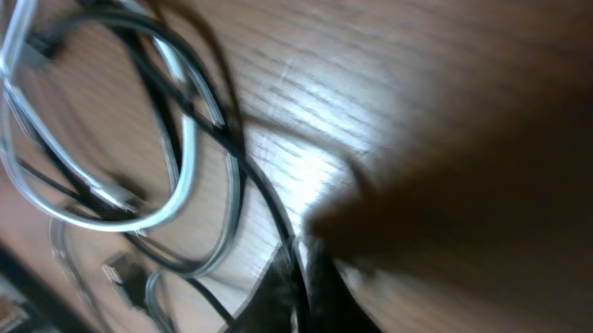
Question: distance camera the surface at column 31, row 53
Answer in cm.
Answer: I'd say 13.0 cm.

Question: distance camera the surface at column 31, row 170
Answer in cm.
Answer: I'd say 19.4 cm.

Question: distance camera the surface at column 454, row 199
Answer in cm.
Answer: I'd say 7.3 cm.

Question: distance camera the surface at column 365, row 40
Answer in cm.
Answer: I'd say 6.7 cm.

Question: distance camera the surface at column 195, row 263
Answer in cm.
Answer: I'd say 14.5 cm.

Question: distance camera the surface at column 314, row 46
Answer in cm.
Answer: I'd say 7.3 cm.

